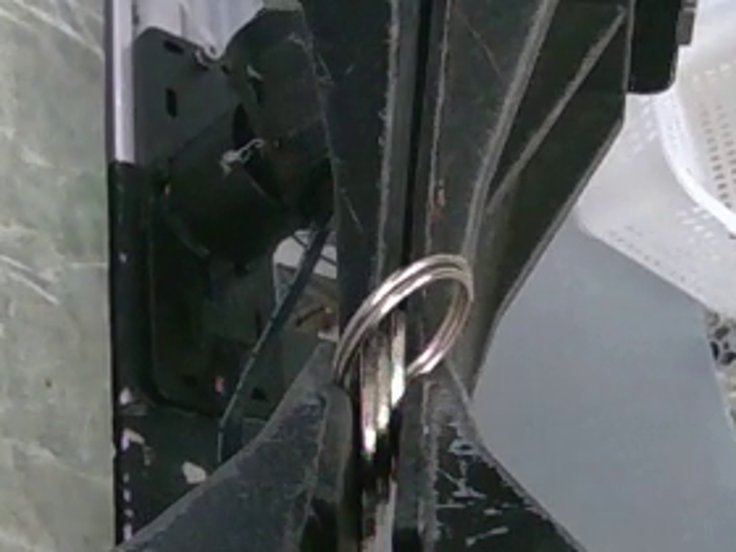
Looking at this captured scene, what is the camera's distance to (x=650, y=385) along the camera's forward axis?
76.5 centimetres

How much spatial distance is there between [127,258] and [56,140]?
2.48 inches

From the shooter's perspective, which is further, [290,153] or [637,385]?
[637,385]

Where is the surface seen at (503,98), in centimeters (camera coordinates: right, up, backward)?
(1.7, 2.3, -14.4)

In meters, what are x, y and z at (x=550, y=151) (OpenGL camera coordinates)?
(0.031, 0.021, -0.187)

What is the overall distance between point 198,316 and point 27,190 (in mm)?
91

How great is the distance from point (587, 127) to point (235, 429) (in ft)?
1.125

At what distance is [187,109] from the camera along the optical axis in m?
0.565

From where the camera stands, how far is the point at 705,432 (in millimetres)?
790

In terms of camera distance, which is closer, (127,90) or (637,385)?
(127,90)

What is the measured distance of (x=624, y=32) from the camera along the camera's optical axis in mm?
183

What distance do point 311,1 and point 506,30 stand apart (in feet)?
0.085

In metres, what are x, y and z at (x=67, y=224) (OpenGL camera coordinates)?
(-0.129, 0.022, -0.498)

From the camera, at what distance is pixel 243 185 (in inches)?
19.36

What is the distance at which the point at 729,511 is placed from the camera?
0.768 m

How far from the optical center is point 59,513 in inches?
17.26

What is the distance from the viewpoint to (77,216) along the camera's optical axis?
50.4cm

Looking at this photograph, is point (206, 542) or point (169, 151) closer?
point (206, 542)

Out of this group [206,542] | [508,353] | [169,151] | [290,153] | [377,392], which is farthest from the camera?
[508,353]

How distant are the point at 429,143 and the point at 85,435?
1.137 feet

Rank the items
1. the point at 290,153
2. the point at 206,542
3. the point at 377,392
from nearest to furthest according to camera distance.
1. the point at 206,542
2. the point at 377,392
3. the point at 290,153

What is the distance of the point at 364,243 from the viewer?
148 mm

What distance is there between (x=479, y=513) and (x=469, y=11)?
0.236 ft
